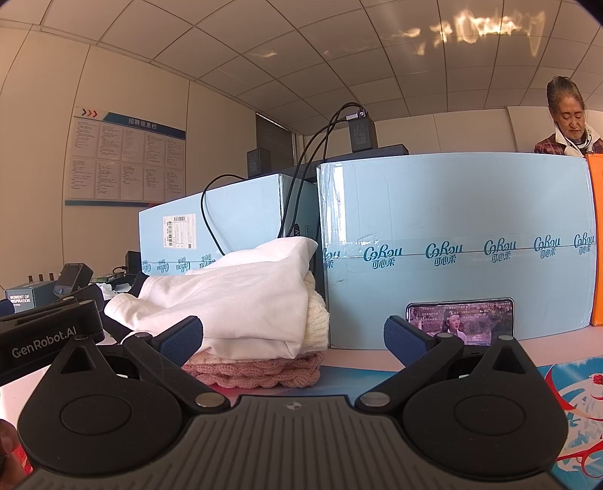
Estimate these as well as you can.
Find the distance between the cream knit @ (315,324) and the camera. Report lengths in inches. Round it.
11 inches.
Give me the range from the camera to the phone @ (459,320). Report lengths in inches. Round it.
13 inches.
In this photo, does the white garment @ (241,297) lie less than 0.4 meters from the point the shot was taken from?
Yes.
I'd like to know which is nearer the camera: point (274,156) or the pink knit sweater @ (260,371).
The pink knit sweater @ (260,371).
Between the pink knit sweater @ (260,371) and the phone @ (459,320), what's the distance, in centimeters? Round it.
27 centimeters.
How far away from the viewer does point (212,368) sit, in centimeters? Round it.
29 centimeters.
